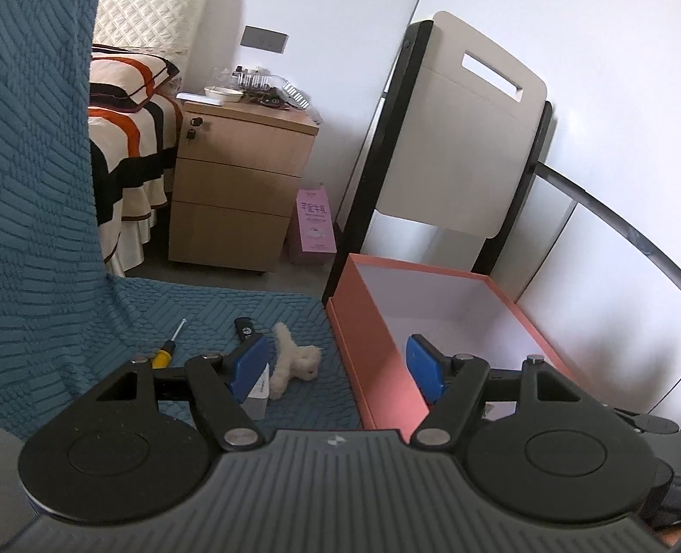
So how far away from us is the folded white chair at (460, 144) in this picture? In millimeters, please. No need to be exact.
The distance from the camera to the folded white chair at (460, 144) is 473 mm.

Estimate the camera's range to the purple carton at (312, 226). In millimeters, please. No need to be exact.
The purple carton at (312, 226) lies at roughly 1348 mm from the camera.

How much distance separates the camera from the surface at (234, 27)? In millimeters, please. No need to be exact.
From where the picture was taken, the surface at (234, 27) is about 946 mm away.

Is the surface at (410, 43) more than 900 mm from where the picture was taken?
no

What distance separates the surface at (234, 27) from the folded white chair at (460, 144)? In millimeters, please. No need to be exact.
As the crow flies, the surface at (234, 27) to the folded white chair at (460, 144) is 1082 mm.

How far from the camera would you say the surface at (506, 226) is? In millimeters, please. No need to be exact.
As far as I can tell, the surface at (506, 226) is 600 mm from the camera.

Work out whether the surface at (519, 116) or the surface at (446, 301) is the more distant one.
In this photo, of the surface at (519, 116) and the surface at (446, 301), the more distant one is the surface at (446, 301).

